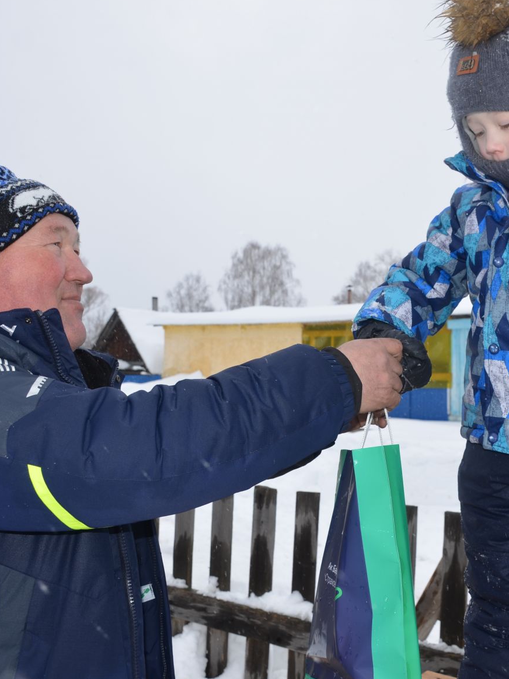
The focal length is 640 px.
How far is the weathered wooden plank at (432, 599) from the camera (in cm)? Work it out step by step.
Edge pixels: (444, 558), (420, 640)
Real size ≈ 39.1 cm
Size in the image = √((444 − 420)² + (640 − 558)²) = 85 px
Distance from the camera = focal length × real size ÷ size in the image = 640 × 39.1 ÷ 85 = 294.4 cm
